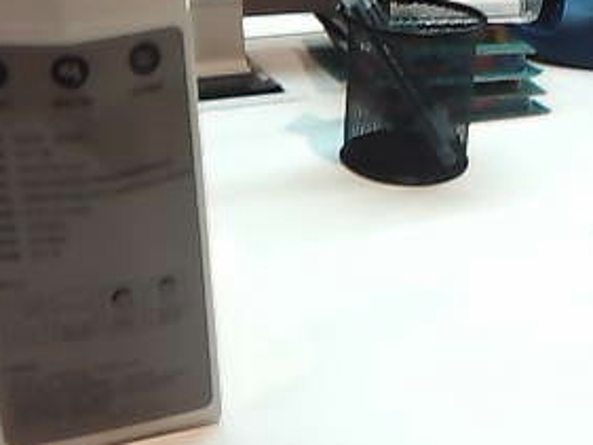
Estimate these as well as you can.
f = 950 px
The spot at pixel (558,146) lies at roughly 637 millimetres from the camera.
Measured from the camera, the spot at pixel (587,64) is 781 millimetres away.
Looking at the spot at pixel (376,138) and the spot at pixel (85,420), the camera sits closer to the spot at pixel (85,420).
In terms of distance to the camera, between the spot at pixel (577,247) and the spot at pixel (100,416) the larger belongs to the spot at pixel (577,247).
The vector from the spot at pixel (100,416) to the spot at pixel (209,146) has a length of 286 millimetres.
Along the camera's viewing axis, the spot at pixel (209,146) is 628 millimetres out.
